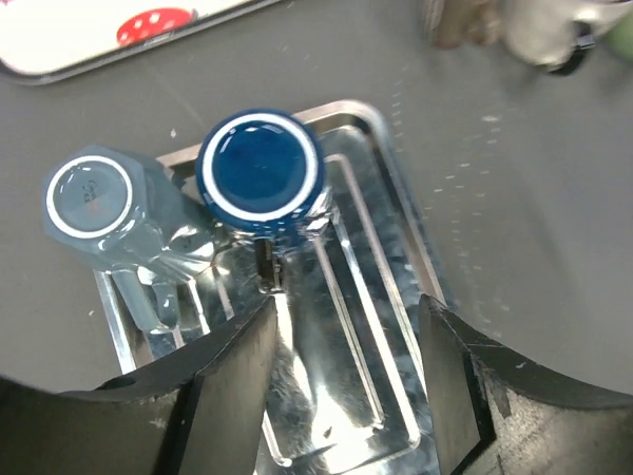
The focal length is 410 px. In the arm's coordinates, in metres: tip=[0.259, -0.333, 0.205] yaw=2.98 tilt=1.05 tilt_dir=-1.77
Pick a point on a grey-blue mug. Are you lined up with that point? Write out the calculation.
Grey-blue mug: pixel (90, 197)
Spot straight below the gripper: (331, 319)
Error right in the image ≈ -0.137 m
Error up in the image ≈ 0.063 m
Image right, in the arm's axes = (cos(yaw), sin(yaw)) = (cos(2.98), sin(2.98)) = (-0.987, 0.161)
Image up, in the arm's axes = (-sin(yaw), cos(yaw)) = (-0.161, -0.987)
Move = error right × image right + error up × image up = -0.137 × (-0.987, 0.161) + 0.063 × (-0.161, -0.987) = (0.125, -0.084) m
Goal = tip + move = (0.259, -0.333) + (0.125, -0.084) = (0.384, -0.417) m
Length of the move = √(0.125² + (-0.084)²) = 0.151 m
Lined up (within 0.02 m)? 0.151 ≥ 0.02, so no
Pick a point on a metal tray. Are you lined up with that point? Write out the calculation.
Metal tray: pixel (353, 369)
Spot straight below the gripper: (331, 319)
Error right in the image ≈ 0.018 m
Error up in the image ≈ -0.040 m
Image right, in the arm's axes = (cos(yaw), sin(yaw)) = (cos(2.98), sin(2.98)) = (-0.987, 0.161)
Image up, in the arm's axes = (-sin(yaw), cos(yaw)) = (-0.161, -0.987)
Move = error right × image right + error up × image up = 0.018 × (-0.987, 0.161) + (-0.040) × (-0.161, -0.987) = (-0.011, 0.042) m
Goal = tip + move = (0.259, -0.333) + (-0.011, 0.042) = (0.248, -0.291) m
Length of the move = √((-0.011)² + 0.042²) = 0.043 m
Lined up (within 0.02 m)? 0.043 ≥ 0.02, so no
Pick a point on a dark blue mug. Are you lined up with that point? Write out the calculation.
Dark blue mug: pixel (261, 170)
Spot straight below the gripper: (331, 319)
Error right in the image ≈ -0.048 m
Error up in the image ≈ 0.090 m
Image right, in the arm's axes = (cos(yaw), sin(yaw)) = (cos(2.98), sin(2.98)) = (-0.987, 0.161)
Image up, in the arm's axes = (-sin(yaw), cos(yaw)) = (-0.161, -0.987)
Move = error right × image right + error up × image up = -0.048 × (-0.987, 0.161) + 0.090 × (-0.161, -0.987) = (0.033, -0.097) m
Goal = tip + move = (0.259, -0.333) + (0.033, -0.097) = (0.292, -0.430) m
Length of the move = √(0.033² + (-0.097)²) = 0.102 m
Lined up (within 0.02 m)? 0.102 ≥ 0.02, so no
